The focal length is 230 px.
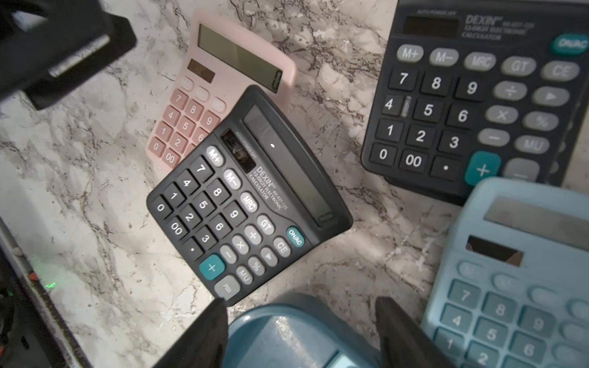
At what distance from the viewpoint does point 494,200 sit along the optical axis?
0.145 metres

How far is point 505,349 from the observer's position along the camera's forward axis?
149mm

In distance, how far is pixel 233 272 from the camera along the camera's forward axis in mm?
194

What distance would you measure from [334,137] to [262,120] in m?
0.077

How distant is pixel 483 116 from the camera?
0.486 feet

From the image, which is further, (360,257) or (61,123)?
(61,123)

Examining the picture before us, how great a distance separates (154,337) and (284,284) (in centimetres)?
14.3

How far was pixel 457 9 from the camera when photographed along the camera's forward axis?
144mm

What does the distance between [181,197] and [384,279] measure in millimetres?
181

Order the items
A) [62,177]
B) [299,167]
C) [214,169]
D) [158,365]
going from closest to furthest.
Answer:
[158,365]
[299,167]
[214,169]
[62,177]

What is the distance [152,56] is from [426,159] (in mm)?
307

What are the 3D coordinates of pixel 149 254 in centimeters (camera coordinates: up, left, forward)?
(-6.8, 15.1, 23.5)

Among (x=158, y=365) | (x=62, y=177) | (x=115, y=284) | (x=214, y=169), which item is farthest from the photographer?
(x=62, y=177)

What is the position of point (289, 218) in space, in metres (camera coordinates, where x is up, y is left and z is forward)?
(-0.025, 0.003, 0.178)

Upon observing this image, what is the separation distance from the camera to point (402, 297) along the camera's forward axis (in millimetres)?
182

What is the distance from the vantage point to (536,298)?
0.473ft

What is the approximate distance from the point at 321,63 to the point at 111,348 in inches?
13.45

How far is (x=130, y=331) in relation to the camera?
0.229 metres

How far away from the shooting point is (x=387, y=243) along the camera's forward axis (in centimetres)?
19.0

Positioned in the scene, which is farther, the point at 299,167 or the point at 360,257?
the point at 360,257

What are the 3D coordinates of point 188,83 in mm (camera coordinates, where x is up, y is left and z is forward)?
(92, 103, 221)

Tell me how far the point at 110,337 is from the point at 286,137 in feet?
0.875

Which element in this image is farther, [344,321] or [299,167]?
[344,321]
